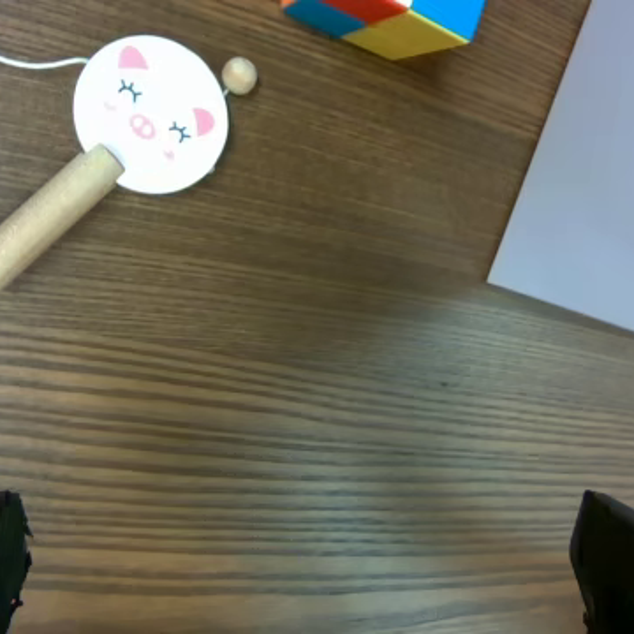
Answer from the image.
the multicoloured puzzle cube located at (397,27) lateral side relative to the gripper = right
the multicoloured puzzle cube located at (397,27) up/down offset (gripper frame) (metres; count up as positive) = 0.076
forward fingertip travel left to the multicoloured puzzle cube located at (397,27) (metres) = 0.137
